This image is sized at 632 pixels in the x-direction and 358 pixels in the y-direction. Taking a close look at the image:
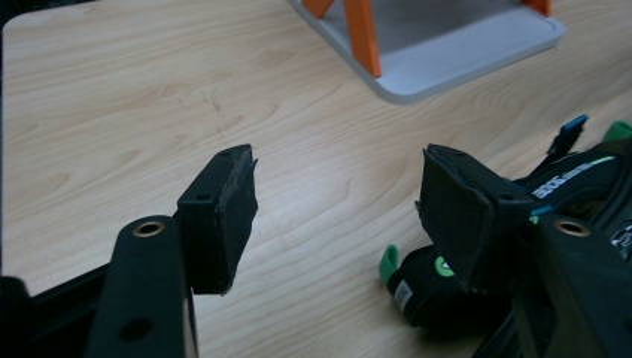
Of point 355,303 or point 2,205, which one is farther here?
point 2,205

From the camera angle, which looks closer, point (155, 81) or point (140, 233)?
point (140, 233)

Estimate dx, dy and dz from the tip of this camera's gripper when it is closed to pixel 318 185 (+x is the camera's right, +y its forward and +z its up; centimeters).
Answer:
(-0.3, 13.1, -0.9)

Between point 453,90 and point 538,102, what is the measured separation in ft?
0.262

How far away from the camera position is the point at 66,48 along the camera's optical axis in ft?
1.034

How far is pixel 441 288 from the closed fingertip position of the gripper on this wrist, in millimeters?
90

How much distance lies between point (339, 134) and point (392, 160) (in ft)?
0.158

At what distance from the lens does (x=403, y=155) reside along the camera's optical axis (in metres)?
0.258

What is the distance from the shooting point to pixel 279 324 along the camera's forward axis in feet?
0.604

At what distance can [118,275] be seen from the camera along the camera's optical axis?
0.061 m

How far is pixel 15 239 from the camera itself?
0.205m

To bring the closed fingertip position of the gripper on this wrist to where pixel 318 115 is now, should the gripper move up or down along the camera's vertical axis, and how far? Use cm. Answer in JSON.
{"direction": "up", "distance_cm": 5.0}

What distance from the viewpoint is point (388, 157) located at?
0.841 feet

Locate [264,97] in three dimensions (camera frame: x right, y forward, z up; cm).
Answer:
(-4.6, 28.8, 7.3)

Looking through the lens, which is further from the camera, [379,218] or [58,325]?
[379,218]

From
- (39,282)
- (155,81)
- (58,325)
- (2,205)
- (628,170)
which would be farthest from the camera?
(155,81)

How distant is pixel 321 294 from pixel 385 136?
0.139m

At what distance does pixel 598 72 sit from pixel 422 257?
0.330 m

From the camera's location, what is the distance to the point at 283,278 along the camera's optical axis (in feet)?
0.653

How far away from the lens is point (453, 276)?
0.501ft

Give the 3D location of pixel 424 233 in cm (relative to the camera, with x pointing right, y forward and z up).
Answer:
(7.3, 22.0, -3.7)

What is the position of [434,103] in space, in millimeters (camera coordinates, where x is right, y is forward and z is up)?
(108, 294, 69)

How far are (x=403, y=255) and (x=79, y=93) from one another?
0.301 meters

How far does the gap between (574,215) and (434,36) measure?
0.808 feet

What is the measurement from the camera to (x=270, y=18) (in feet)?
1.186

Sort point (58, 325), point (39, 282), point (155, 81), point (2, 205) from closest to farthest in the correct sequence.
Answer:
point (58, 325) → point (39, 282) → point (2, 205) → point (155, 81)

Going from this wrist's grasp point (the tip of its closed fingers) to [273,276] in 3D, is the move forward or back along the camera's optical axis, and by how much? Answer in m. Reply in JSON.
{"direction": "forward", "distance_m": 0.092}
